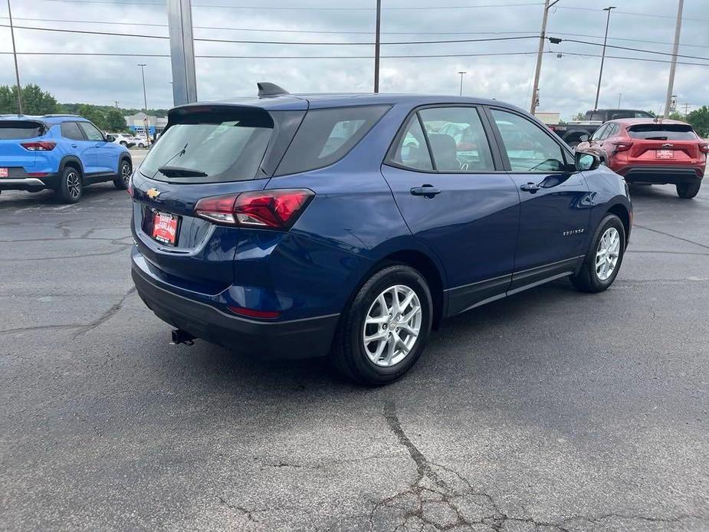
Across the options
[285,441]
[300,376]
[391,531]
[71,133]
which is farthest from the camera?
[71,133]

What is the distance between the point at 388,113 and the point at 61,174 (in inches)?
366

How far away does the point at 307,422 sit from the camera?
10.1 feet

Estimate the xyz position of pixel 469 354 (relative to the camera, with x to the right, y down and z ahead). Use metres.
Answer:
(0.80, 0.62, 4.01)

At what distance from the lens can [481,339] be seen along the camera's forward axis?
427cm

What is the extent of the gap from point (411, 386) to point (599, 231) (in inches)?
106

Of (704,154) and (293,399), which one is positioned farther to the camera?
(704,154)

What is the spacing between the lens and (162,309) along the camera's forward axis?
11.0ft

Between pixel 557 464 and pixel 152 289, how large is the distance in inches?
94.5

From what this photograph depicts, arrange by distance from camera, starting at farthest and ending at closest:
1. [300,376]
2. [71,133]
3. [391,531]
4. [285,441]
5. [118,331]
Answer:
1. [71,133]
2. [118,331]
3. [300,376]
4. [285,441]
5. [391,531]

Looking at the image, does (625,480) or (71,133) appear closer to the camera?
(625,480)

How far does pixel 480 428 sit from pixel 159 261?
201 cm

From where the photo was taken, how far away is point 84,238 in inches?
314

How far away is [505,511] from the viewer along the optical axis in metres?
2.38

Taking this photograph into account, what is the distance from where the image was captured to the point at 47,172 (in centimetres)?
1055

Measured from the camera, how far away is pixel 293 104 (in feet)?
10.5

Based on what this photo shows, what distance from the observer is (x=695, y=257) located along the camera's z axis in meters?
7.03

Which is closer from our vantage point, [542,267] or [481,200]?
[481,200]

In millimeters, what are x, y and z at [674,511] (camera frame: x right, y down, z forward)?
(1329, 1019, 2393)

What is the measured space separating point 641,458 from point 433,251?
1.55 metres

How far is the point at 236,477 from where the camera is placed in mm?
2596

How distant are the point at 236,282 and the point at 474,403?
1.52 metres

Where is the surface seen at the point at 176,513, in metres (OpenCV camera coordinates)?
(-0.72, 1.01, 2.35)
